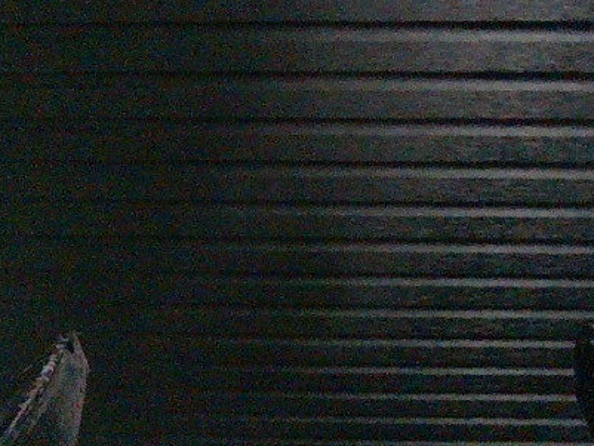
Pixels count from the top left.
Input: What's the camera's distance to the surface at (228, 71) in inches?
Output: 10.9 inches
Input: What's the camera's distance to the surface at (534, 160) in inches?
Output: 11.9 inches
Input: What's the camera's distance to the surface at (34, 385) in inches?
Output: 3.2 inches
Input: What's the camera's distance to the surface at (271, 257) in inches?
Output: 12.8 inches
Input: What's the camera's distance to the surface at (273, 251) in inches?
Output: 12.7 inches
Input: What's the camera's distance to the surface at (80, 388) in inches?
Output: 3.8 inches
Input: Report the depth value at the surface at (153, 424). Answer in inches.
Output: 15.3 inches
